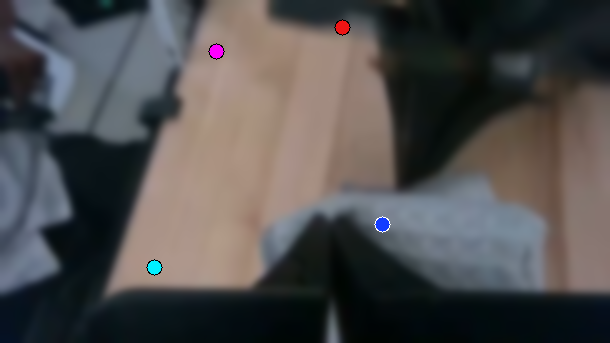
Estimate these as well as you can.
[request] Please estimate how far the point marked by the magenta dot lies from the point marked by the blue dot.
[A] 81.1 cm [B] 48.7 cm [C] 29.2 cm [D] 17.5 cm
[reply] C
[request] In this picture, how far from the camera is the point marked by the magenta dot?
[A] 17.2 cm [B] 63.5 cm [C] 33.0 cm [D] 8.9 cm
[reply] C
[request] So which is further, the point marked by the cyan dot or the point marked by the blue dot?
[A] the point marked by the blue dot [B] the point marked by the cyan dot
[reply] B
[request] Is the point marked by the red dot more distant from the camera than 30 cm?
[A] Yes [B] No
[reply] B
